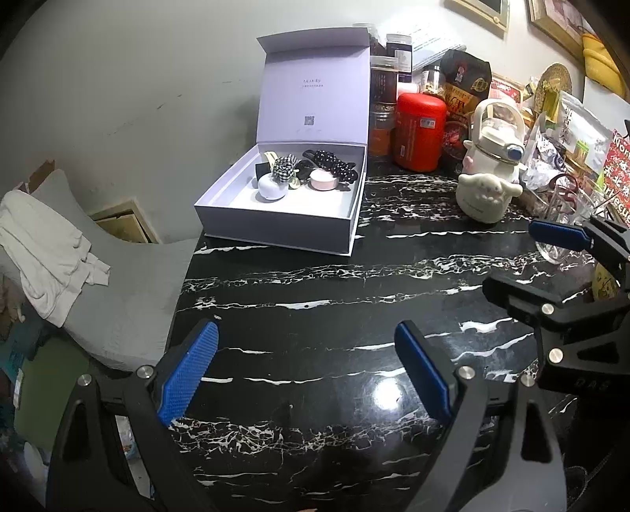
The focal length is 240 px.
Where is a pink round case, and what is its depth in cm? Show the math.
Position in the image: (323, 179)
Edges: (310, 176), (337, 186)
Size in pixels = √((337 − 310)² + (186 − 176)²) = 29 px
True size ≈ 4.9 cm
Distance from the camera = focal length × true size ÷ size in pixels = 240 × 4.9 ÷ 29 = 40.6 cm
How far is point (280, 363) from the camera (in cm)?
21.9
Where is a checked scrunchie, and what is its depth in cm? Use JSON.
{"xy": [284, 167], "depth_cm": 36.3}
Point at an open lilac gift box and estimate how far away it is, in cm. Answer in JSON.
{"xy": [276, 232], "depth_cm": 31.3}
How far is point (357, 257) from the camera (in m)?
0.304
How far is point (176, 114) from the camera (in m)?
0.532
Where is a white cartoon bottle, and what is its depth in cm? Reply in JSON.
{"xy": [488, 185], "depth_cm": 26.0}
